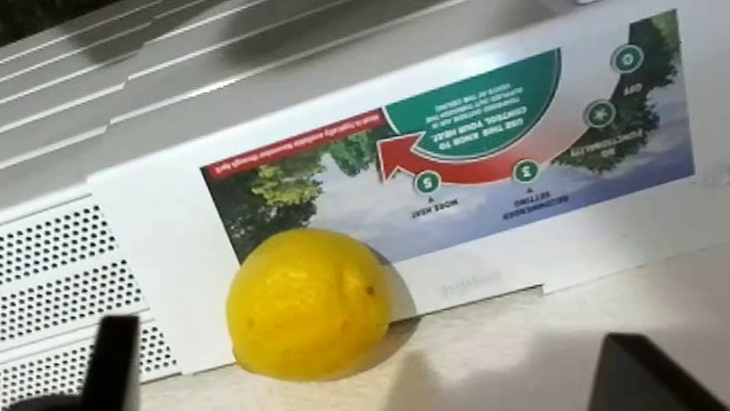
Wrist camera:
Prompt: In this picture, how far from the camera is the spot at (344,410), in inches? A rough figure will do.
Response: 15

Prompt: The spot at (533,149) is how far from the camera, in inches? A rough figure will do.
Response: 15

Prompt: Distance of the spot at (344,410) relative to the spot at (679,278), in inches? A rough figure will do.
Response: 6

Prompt: Work out how far the spot at (372,125) is from the camera's viewpoint. (in inches) A rough figure will do.
Response: 15

Prompt: Range to the spot at (347,229), in inches? A rough figure will do.
Response: 15

